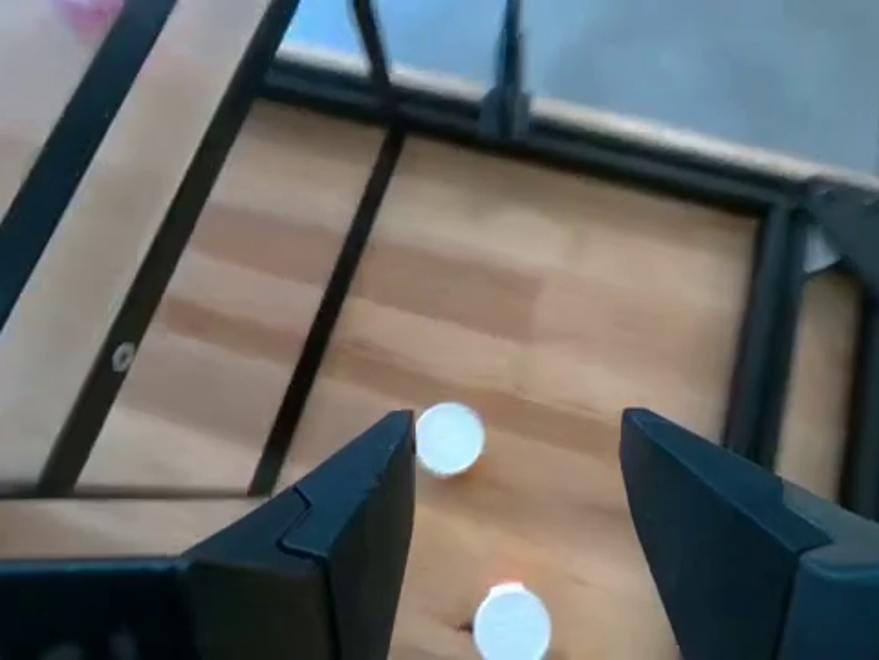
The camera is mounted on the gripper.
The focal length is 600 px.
fingertip-to-white cap seen at (510,626) distance = 13 cm
